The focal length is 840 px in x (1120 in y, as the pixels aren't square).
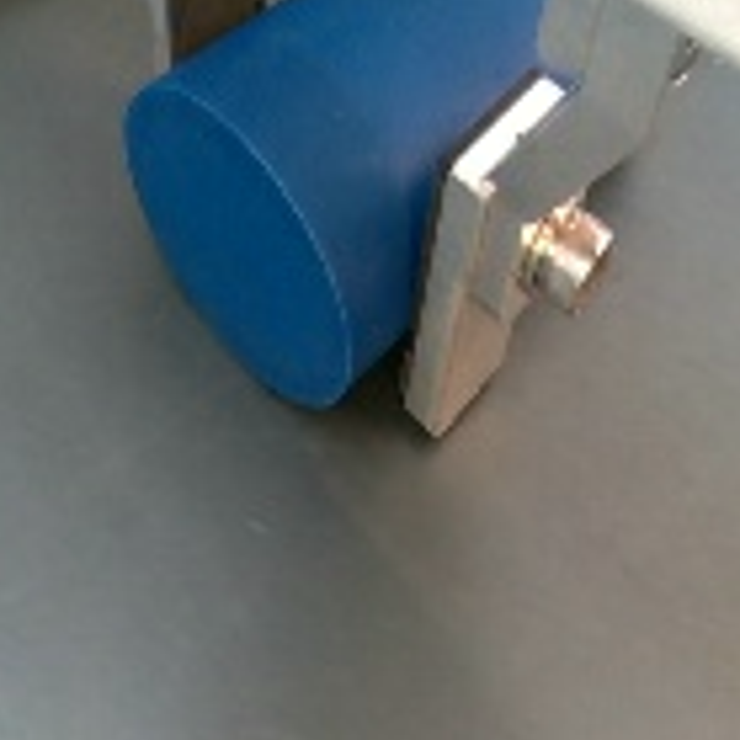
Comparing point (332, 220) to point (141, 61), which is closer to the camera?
point (332, 220)

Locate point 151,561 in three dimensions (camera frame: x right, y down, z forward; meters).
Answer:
(-0.032, 0.021, 0.120)

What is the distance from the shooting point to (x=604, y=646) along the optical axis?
12.6 cm

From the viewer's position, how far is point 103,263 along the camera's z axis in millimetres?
147

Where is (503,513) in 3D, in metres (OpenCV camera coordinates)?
(0.021, 0.017, 0.135)

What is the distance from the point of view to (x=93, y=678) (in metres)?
0.110

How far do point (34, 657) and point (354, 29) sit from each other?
91 mm

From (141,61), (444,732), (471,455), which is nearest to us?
(444,732)

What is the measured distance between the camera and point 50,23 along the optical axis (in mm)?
178

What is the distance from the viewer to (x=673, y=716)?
122 millimetres

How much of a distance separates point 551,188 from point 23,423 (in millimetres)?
84

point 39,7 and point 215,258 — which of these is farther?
point 39,7

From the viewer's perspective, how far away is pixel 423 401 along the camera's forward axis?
0.132 m

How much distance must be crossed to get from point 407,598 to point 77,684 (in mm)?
48

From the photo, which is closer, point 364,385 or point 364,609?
point 364,609

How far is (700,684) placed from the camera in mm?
126

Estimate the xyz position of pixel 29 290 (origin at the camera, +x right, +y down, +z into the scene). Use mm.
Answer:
(-60, -11, 141)

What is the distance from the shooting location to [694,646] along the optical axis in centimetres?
12.9

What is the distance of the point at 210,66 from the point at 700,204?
103mm

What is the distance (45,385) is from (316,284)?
4.7 cm

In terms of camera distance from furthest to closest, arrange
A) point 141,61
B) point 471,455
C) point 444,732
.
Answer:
point 141,61 → point 471,455 → point 444,732

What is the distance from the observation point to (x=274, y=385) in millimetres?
137
